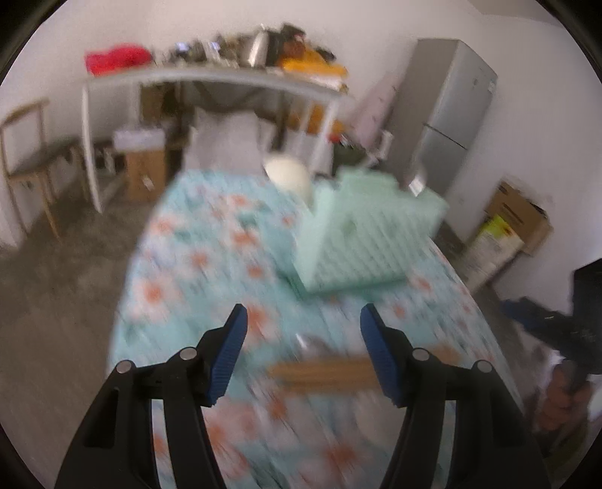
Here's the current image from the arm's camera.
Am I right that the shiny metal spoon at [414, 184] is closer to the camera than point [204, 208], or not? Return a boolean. true
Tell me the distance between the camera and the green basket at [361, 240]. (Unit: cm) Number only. 24.7
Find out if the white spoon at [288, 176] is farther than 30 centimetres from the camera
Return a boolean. false
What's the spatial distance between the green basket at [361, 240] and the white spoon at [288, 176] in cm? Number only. 10.3
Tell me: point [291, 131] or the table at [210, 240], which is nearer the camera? table at [210, 240]
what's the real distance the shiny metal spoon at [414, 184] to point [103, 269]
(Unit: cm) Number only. 103.6
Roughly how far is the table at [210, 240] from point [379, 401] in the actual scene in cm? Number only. 27.9
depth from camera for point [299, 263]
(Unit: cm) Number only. 27.2
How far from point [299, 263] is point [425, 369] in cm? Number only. 21.6
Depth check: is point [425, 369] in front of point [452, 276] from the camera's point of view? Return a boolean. true
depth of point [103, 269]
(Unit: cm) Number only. 67.5
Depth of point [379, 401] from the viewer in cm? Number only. 19.1
